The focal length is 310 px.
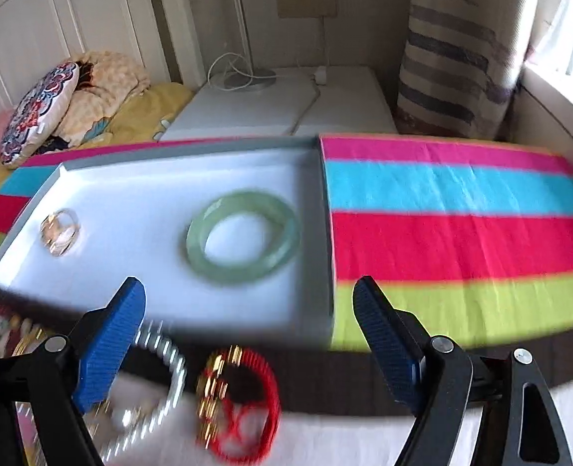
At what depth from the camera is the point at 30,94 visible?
2.186ft

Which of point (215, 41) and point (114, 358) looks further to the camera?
point (215, 41)

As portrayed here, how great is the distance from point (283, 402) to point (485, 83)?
1.604 ft

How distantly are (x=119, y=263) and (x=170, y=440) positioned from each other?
14.3 centimetres

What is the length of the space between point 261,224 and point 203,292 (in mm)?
68

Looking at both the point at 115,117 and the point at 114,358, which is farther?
the point at 115,117

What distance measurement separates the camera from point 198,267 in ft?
0.661

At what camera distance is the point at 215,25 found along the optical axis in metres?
0.773

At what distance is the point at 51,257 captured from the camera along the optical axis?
22.5 cm

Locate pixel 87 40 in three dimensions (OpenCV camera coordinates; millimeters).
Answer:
(-692, -674, 758)

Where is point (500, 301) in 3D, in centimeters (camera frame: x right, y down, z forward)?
(15.0, 5.1, 17.3)

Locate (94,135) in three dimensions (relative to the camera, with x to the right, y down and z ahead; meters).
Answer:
(-0.532, -0.266, 0.707)

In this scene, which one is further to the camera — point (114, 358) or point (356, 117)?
point (356, 117)

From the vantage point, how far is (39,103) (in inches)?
22.19

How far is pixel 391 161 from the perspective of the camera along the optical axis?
27.7 cm

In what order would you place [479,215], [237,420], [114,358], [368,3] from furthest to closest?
[368,3], [479,215], [237,420], [114,358]

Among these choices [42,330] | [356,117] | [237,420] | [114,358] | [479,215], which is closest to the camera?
[114,358]

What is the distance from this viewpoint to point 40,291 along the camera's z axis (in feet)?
0.653

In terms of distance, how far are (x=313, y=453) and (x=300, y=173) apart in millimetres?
215

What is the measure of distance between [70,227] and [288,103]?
0.572 meters

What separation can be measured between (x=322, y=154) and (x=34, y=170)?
0.418 metres

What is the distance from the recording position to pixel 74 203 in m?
0.271

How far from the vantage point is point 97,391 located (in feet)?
0.200
